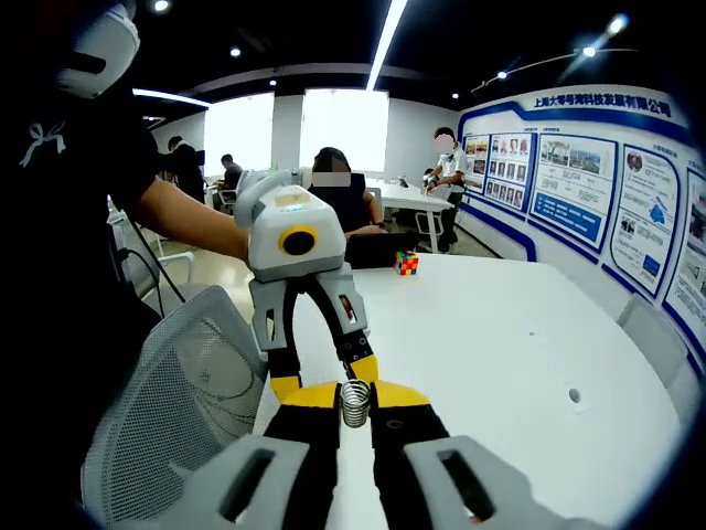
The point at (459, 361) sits 39 cm from the camera.
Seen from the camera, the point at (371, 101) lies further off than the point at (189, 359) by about 345 cm.
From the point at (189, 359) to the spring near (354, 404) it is 27 cm.
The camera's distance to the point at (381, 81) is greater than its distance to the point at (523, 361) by 303 cm.
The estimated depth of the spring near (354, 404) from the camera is 11 cm.
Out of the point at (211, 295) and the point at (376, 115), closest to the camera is the point at (211, 295).
